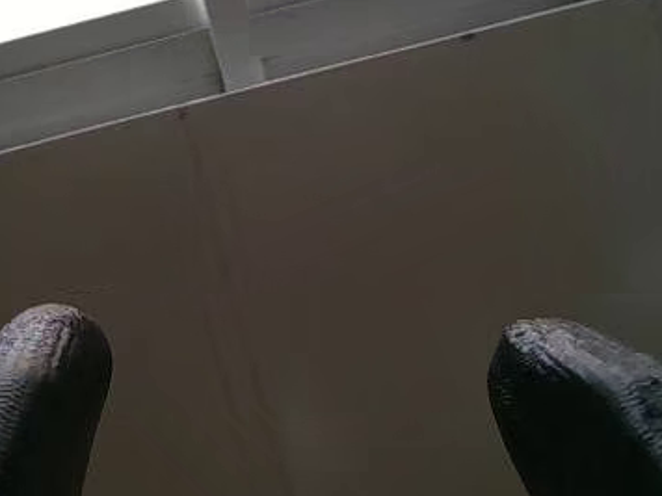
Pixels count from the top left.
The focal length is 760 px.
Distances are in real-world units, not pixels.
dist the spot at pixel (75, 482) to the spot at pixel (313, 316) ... 0.237 m
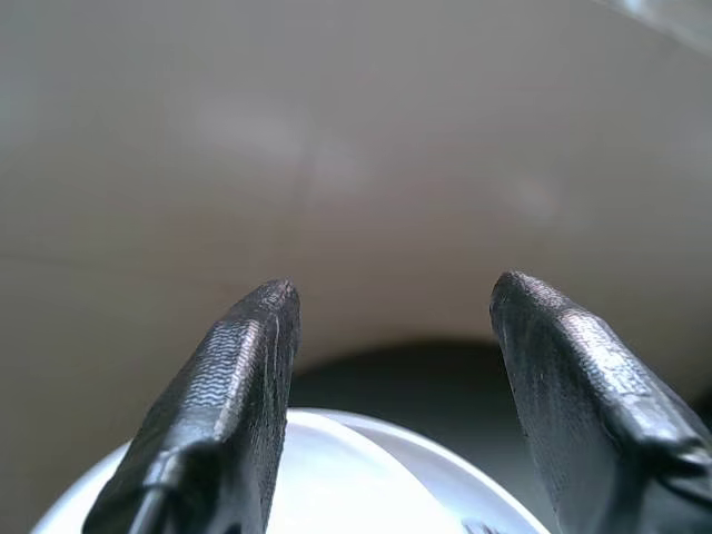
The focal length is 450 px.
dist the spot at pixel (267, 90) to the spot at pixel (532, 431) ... 0.240 m
